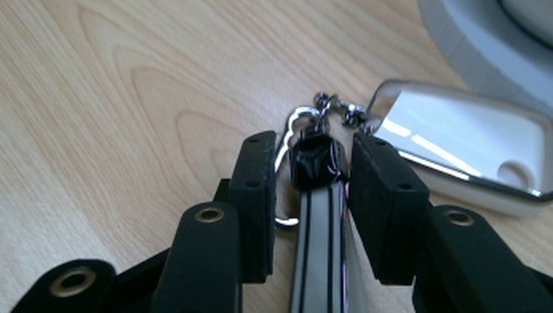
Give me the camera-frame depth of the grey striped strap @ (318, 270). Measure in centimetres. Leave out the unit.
8.3
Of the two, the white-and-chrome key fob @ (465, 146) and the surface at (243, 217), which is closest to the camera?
surface at (243, 217)
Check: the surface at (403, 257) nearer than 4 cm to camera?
nope
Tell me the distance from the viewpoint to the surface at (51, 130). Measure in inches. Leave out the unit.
5.0
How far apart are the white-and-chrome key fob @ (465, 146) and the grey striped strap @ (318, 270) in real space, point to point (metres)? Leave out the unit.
0.072
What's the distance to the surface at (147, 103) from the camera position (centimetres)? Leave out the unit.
13.4
